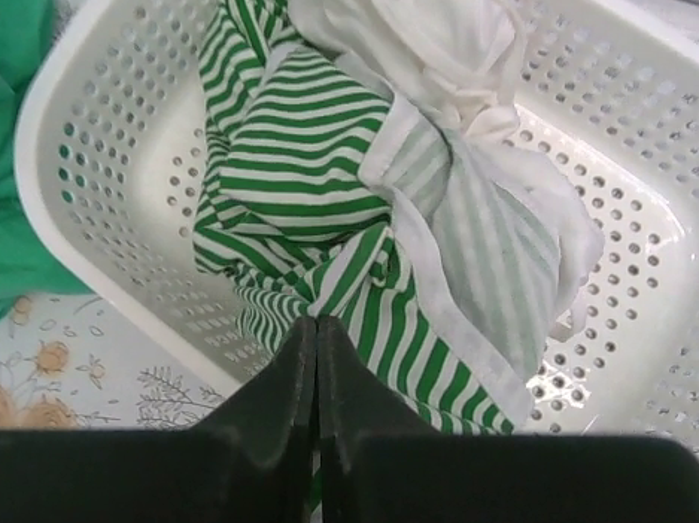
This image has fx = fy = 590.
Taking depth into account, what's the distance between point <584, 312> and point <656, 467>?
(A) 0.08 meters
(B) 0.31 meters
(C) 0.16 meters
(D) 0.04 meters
(B)

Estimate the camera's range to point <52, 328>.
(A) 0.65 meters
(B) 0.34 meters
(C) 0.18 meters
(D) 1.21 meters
(B)

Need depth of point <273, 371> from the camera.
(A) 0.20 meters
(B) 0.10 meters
(B)

